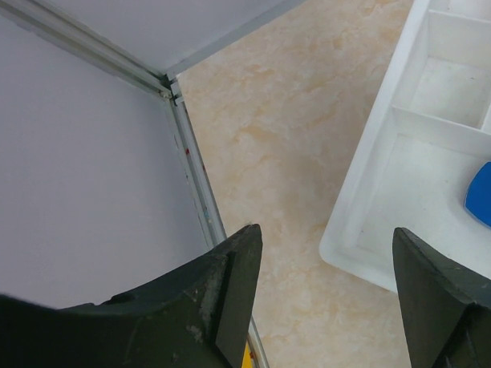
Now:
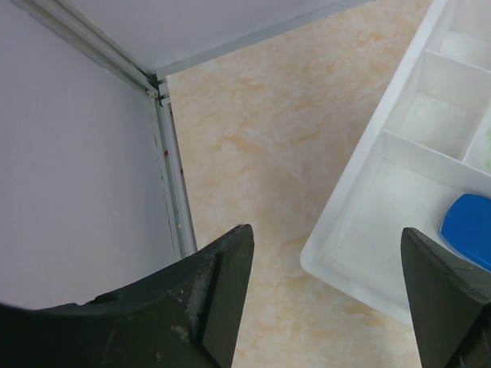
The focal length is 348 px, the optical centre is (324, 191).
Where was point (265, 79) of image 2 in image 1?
[273, 64]
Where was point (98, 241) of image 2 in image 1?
[133, 246]
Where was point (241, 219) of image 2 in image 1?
[266, 209]
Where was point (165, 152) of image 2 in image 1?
[186, 151]
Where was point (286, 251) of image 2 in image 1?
[314, 235]
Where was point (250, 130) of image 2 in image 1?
[265, 118]
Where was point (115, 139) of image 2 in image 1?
[137, 144]
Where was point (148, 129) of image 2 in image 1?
[167, 130]
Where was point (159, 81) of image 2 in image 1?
[170, 81]
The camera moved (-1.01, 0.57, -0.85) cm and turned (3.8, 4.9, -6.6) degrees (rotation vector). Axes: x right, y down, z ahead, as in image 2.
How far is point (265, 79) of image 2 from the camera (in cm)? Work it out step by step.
Same point in image 1: (273, 64)
Lens distortion: small
Corrected for the turn = (273, 64) rotated by (-3.8, -4.9, 6.6) degrees = (257, 81)
Parallax in x = 257 − 265 = -8 px, too small to triangulate
Estimated depth ≈ 54.1 cm
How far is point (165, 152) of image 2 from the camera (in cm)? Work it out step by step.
Same point in image 1: (186, 151)
Lens distortion: small
Corrected for the turn = (186, 151) rotated by (-3.8, -4.9, 6.6) degrees = (156, 155)
Parallax in x = 156 − 165 = -9 px, too small to triangulate
Estimated depth ≈ 58.8 cm
